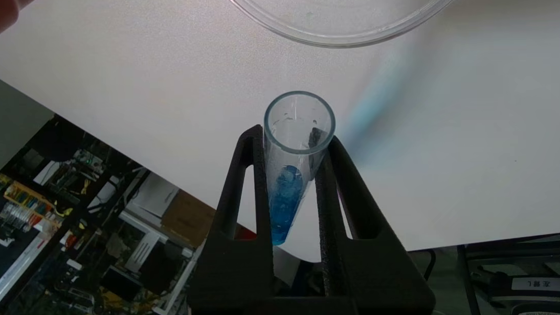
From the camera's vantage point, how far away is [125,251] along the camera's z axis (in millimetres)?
2653

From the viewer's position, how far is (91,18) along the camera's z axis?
0.23 metres

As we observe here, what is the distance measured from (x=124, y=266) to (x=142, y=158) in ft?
8.48

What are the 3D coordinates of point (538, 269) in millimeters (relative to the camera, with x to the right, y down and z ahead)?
(192, 83, 257)

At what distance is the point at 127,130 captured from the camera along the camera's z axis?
1.235 feet

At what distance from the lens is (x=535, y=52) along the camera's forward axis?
0.13 m

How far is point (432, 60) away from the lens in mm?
150

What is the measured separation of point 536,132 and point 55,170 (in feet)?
9.93

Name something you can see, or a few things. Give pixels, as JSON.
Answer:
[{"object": "beaker", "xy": [341, 43]}]

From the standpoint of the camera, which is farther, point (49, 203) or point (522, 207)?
point (49, 203)

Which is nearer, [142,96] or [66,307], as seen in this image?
[142,96]

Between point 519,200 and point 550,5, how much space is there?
0.405 ft

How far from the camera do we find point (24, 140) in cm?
77.2

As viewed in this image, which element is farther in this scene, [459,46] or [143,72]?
[143,72]

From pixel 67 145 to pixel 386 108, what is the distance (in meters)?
2.83

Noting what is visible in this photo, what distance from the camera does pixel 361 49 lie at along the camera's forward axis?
0.527 feet

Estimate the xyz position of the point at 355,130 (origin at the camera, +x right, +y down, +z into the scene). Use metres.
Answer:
(0.047, -0.017, 0.210)

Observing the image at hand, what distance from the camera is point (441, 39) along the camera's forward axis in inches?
5.55
